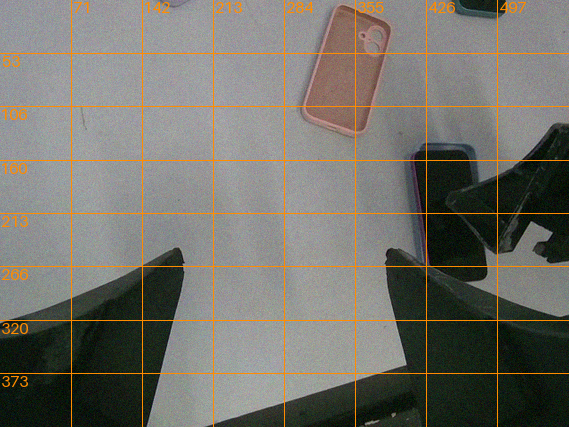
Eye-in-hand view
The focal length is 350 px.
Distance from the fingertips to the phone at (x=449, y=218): 11.6 inches.
